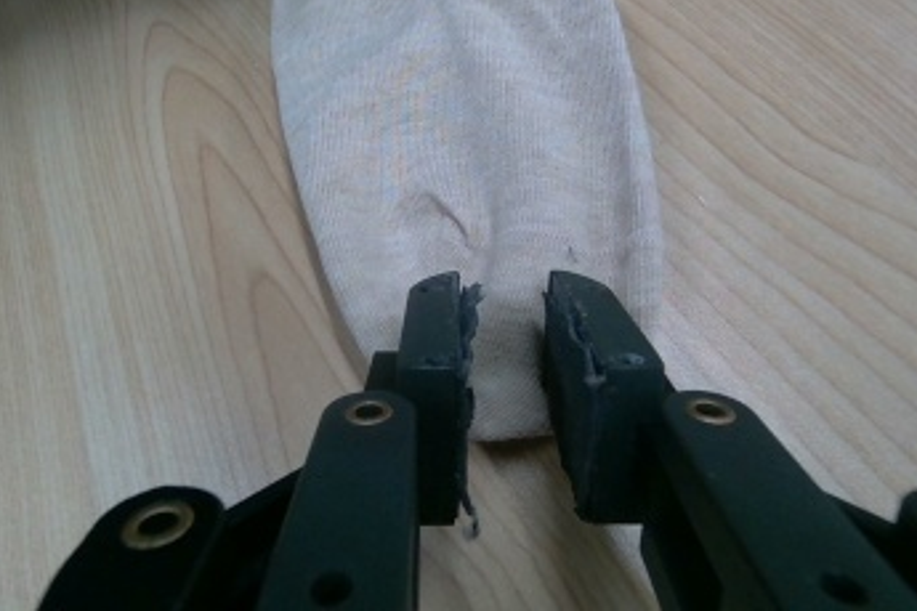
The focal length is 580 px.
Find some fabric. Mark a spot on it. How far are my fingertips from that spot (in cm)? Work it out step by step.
Where the fingertips would meet: pixel (504, 336), depth ≈ 11.2 cm
Fabric: pixel (466, 128), depth ≈ 13.6 cm
Ahead = object depth - fingertip depth = 13.6 - 11.2 = 2.4 cm
Right of the fingertips ≈ -0.7 cm
Down from the fingertips ≈ -4.7 cm
Total distance = √(ahead² + right² + down²) = √(2.4² + (-0.7)² + (-4.7)²) = 5.3 cm
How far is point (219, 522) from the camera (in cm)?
5.9
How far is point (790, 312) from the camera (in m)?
0.111
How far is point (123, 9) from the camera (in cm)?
19.9
